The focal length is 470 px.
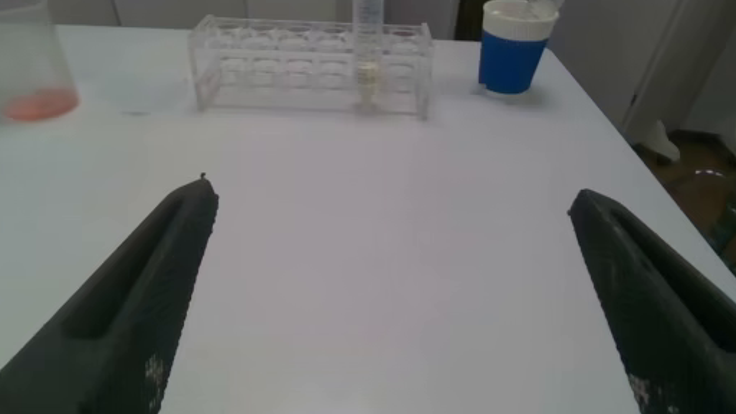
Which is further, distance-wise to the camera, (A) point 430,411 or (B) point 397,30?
(B) point 397,30

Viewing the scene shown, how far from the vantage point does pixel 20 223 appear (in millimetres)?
334

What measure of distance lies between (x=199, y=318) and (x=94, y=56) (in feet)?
1.538

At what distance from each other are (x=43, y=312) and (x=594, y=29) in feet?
5.419

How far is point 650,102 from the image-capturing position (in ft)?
5.231

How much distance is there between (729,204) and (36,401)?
131.0 cm

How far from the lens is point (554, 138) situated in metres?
0.468

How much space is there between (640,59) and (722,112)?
1.908 ft

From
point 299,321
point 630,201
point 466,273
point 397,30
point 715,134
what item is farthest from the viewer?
point 715,134

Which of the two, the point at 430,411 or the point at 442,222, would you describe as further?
the point at 442,222

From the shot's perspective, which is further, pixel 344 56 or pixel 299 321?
pixel 344 56

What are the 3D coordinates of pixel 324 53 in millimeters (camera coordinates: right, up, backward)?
(-43, 151, -464)

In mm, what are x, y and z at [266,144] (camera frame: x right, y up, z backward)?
(-95, 58, -435)

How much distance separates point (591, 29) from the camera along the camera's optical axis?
59.14 inches

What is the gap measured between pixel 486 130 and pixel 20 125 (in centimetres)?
45.9

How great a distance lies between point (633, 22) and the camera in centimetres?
144.8

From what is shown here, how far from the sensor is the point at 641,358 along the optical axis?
89 millimetres

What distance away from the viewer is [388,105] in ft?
1.635

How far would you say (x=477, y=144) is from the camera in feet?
1.484

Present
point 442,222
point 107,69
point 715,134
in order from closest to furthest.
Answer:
point 442,222 → point 107,69 → point 715,134

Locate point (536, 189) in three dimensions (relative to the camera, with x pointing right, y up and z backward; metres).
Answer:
(0.143, 0.015, -0.400)

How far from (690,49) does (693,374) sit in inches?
72.69

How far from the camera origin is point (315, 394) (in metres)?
0.242
